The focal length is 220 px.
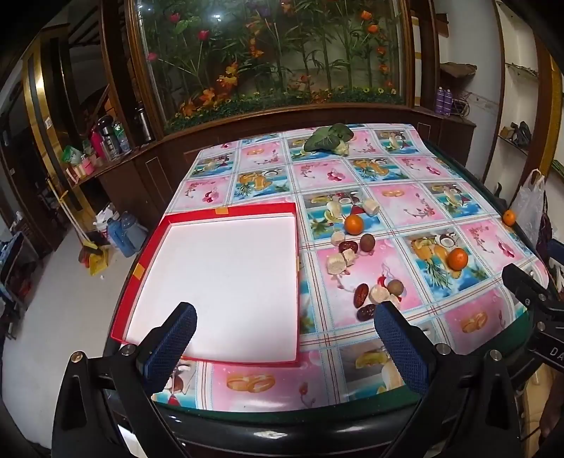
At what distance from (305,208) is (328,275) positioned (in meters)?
0.201

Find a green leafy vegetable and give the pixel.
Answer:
(330, 139)

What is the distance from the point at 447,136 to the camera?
1.145 meters

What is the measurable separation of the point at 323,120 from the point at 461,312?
4.530ft

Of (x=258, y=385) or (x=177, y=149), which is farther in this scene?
(x=177, y=149)

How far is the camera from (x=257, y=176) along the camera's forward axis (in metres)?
0.660

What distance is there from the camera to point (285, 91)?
116.5 cm

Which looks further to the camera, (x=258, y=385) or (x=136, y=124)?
(x=136, y=124)

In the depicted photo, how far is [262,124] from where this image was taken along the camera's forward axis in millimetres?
1260

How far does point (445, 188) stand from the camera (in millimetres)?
502

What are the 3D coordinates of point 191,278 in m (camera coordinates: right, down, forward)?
(-0.167, 0.068, 0.358)

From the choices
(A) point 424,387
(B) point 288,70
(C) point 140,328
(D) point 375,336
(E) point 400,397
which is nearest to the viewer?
(A) point 424,387

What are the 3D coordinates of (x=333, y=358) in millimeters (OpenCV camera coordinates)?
(58, 143, 231)

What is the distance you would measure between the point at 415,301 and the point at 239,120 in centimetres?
137.5

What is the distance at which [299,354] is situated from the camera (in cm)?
23.9

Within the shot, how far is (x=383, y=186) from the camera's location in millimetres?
545

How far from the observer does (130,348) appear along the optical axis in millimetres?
60

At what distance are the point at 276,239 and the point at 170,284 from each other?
218mm
